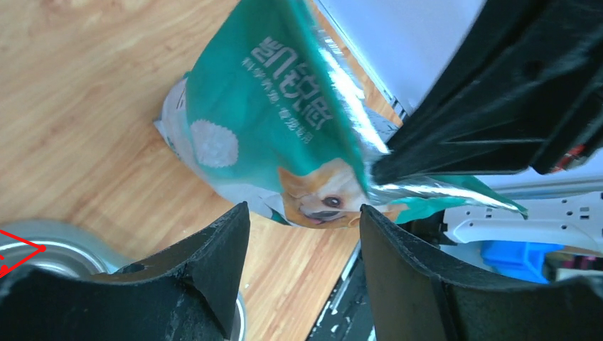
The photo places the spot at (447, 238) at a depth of 492 millimeters.
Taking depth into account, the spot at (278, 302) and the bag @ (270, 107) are 383 millimeters apart.
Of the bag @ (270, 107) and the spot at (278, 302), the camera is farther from the spot at (278, 302).
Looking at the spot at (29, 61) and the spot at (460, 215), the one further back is the spot at (460, 215).
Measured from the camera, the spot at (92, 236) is 339 millimeters away.
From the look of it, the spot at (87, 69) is 367 millimeters from the camera.
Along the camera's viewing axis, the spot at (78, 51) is 364 millimeters out.
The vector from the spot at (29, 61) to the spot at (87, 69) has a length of 51 millimeters.
